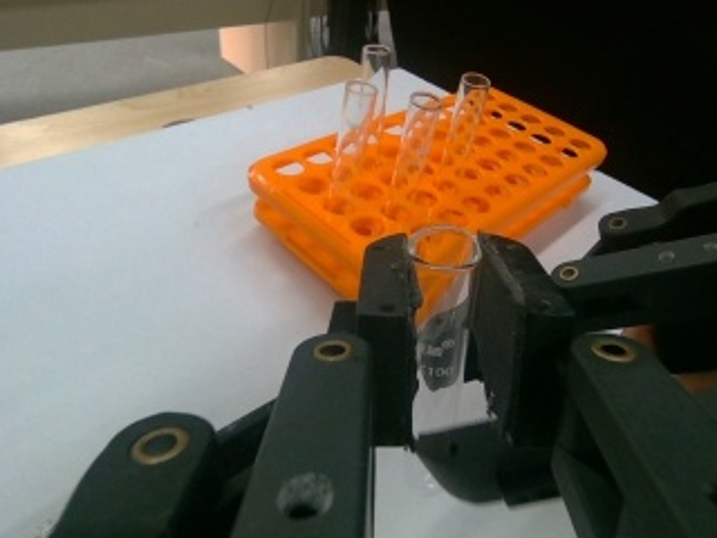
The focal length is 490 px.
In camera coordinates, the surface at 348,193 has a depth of 27 cm.
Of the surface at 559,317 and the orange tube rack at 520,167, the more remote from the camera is the orange tube rack at 520,167.
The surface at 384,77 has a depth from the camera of 26 cm.
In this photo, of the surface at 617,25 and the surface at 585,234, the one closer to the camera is the surface at 585,234.
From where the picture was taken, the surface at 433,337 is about 10 cm away.
